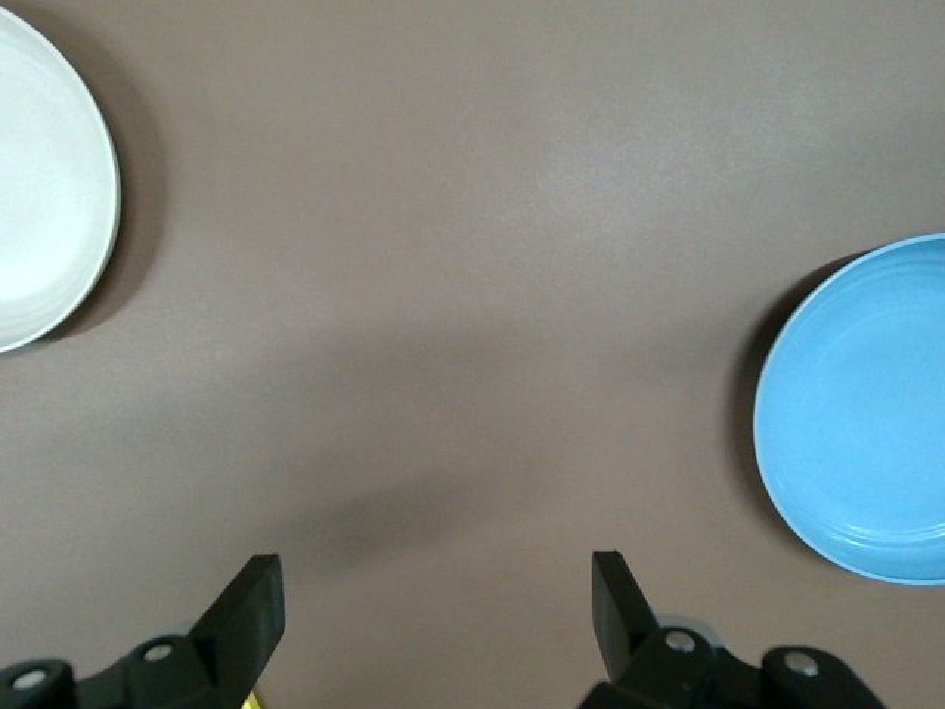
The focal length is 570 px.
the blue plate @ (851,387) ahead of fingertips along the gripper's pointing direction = 16.7 cm.
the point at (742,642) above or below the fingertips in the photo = Below.
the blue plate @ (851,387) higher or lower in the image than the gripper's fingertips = Higher.
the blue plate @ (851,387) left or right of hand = Right.
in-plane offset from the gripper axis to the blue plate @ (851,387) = 23.1 cm right, 2.3 cm up.
